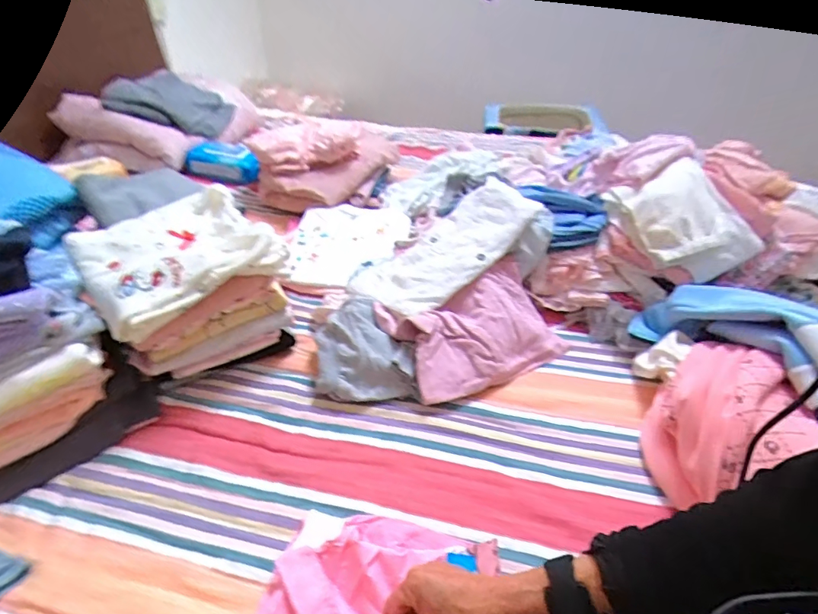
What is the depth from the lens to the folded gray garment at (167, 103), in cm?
133.9
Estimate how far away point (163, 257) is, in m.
0.62
